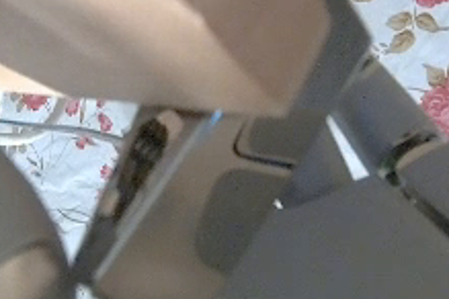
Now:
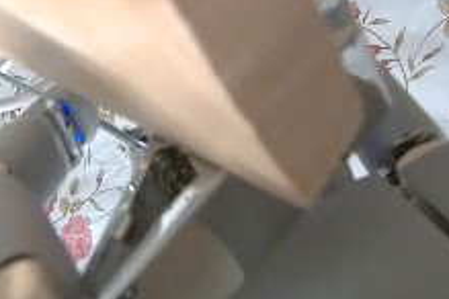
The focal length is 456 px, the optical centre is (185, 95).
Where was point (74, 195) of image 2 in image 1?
out of view
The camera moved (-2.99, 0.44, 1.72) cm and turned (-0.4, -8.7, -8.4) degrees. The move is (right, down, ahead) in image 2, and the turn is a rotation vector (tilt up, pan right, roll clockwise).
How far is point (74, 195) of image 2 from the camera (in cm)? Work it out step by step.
In image 1: out of view, so can't triangulate
Depth by eye ≈ 63.7 cm
